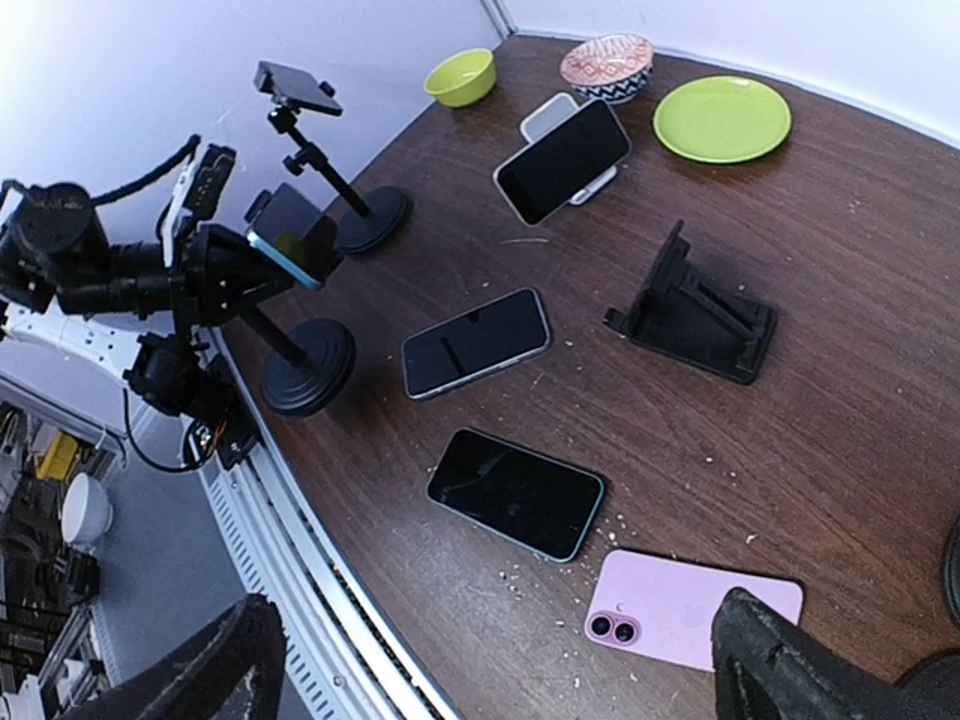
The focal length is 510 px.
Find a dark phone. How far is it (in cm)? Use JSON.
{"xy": [537, 501], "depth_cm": 38.1}
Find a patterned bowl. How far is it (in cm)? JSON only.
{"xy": [618, 59], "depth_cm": 56.4}
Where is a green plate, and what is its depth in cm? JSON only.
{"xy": [722, 119], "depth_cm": 47.6}
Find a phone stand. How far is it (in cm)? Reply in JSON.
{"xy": [671, 321], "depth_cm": 40.1}
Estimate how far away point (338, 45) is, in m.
0.66
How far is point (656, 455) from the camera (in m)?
0.37
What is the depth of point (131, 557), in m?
0.59
